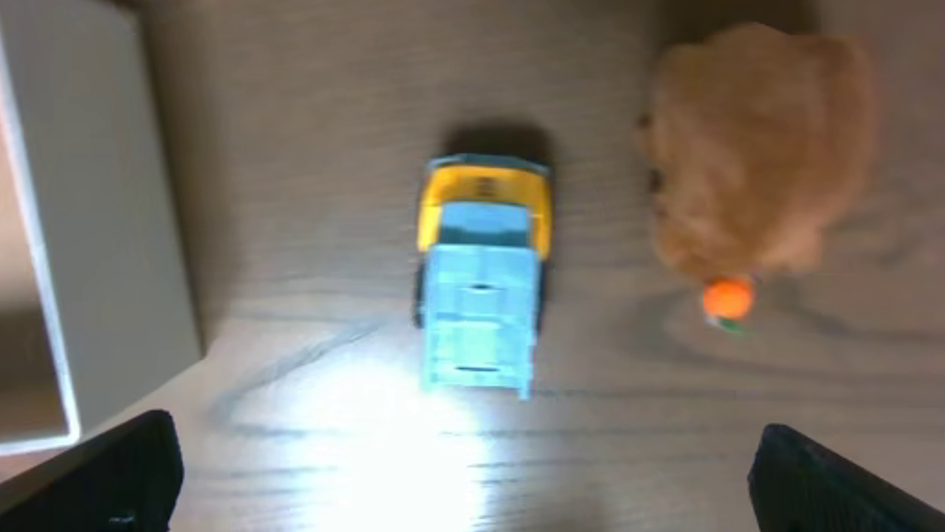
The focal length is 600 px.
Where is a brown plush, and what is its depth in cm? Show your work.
Position in the image: (759, 122)
Edge pixels: (749, 24), (773, 272)
Size in pixels = √((773 − 749)² + (272 − 24)²) = 249 px
Physical size ≈ 10.1 cm
Depth = focal length × physical size ÷ size in pixels = 600 × 10.1 ÷ 249 = 24.3 cm
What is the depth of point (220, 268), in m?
0.320
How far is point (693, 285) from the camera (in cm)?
31.0
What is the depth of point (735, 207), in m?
0.234
